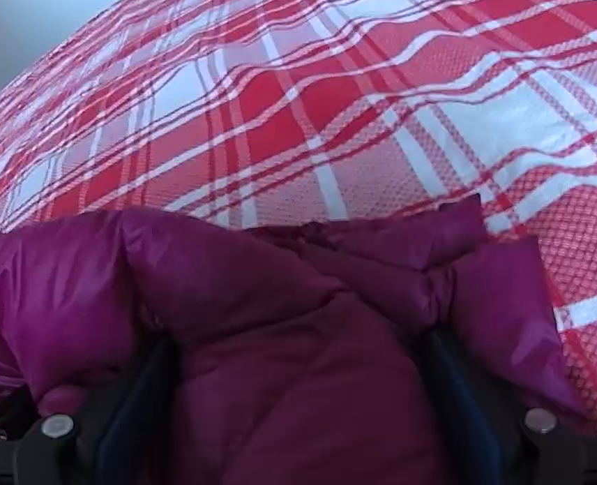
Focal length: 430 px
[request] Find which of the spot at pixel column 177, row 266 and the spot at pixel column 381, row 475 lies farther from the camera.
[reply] the spot at pixel column 177, row 266
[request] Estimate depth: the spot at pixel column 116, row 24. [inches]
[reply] 27.4 inches
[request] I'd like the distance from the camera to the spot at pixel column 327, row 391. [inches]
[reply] 3.8 inches
